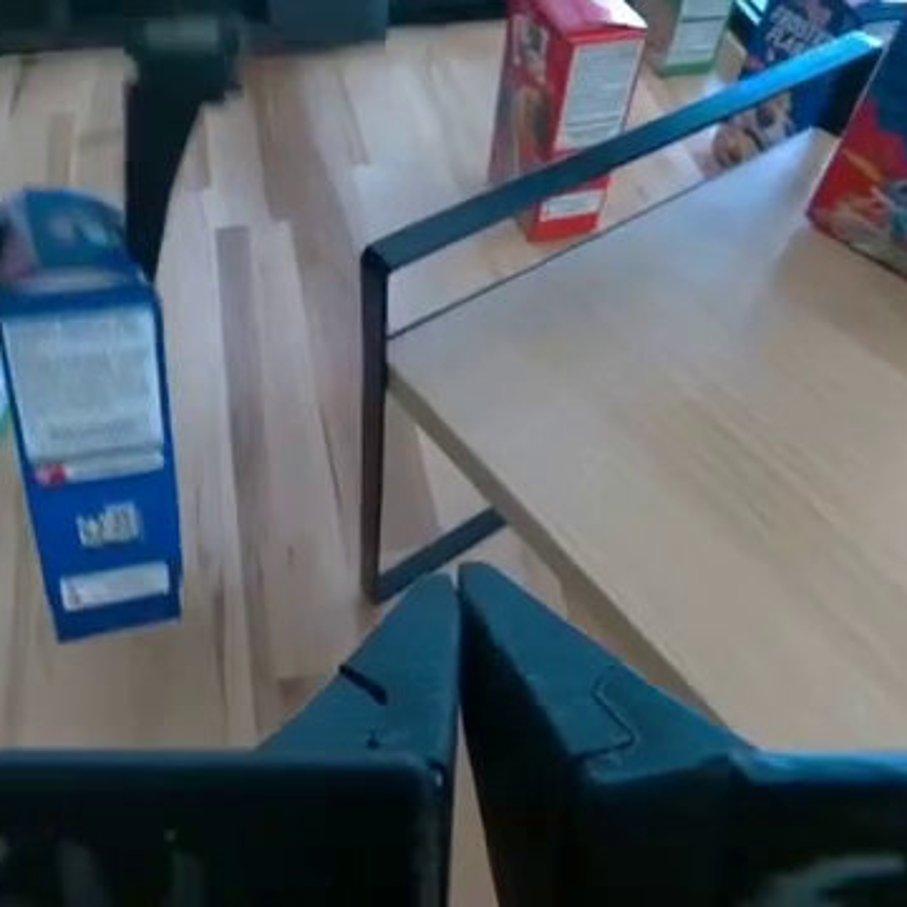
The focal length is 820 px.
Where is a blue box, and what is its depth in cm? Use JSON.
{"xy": [76, 313], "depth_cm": 20.0}
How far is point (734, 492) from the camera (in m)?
0.20
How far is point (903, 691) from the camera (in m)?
0.17
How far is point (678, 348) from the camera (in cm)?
23.0
